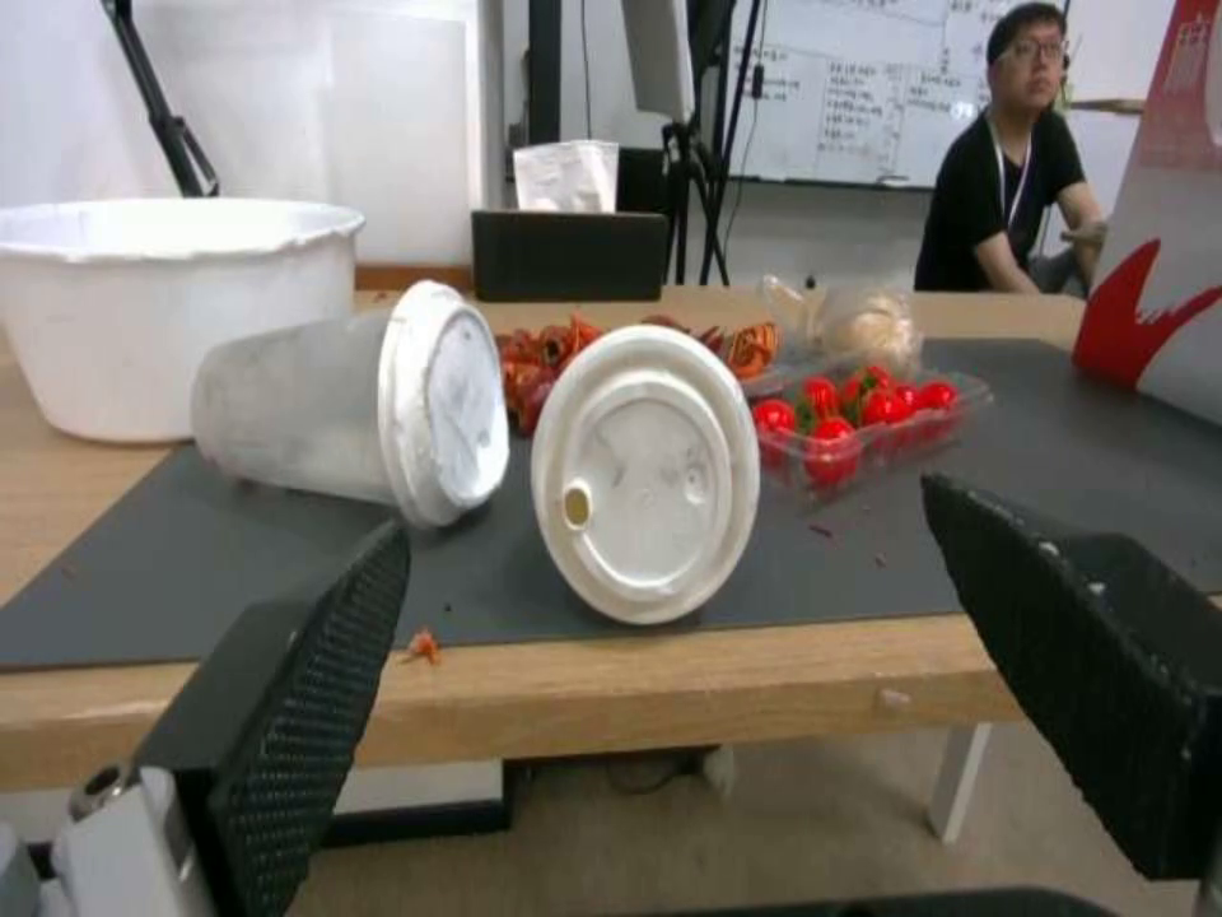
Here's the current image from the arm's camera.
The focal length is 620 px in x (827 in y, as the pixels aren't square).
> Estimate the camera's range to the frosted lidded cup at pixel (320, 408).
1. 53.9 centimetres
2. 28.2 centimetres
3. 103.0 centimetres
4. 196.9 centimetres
2
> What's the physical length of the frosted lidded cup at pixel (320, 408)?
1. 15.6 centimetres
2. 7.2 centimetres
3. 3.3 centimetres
1
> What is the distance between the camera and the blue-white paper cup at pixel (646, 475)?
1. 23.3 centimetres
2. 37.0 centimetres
1
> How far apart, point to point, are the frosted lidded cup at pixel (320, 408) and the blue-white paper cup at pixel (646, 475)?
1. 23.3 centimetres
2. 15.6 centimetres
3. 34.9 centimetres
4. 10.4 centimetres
2
